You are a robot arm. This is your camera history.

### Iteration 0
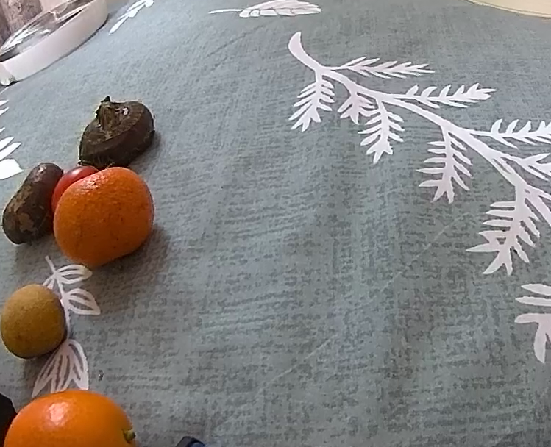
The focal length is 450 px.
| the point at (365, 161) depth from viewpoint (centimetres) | 17.7 |
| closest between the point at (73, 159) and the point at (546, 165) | point at (546, 165) |
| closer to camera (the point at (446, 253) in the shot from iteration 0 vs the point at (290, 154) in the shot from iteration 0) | point at (446, 253) in the shot from iteration 0 |
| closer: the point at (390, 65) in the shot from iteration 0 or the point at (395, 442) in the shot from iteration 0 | point at (395, 442) in the shot from iteration 0 |

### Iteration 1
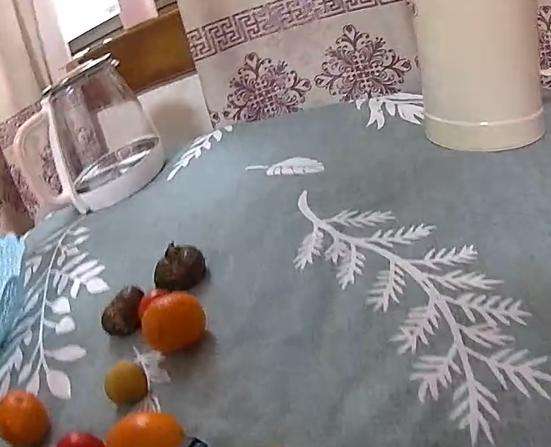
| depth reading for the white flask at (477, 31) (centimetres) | 34.9 |
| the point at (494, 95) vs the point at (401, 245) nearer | point at (401, 245) |
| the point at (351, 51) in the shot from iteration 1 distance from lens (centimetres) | 64.0 |
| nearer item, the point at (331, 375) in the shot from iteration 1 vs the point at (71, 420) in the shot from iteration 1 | point at (331, 375) in the shot from iteration 1 |
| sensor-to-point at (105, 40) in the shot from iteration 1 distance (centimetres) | 83.3 |
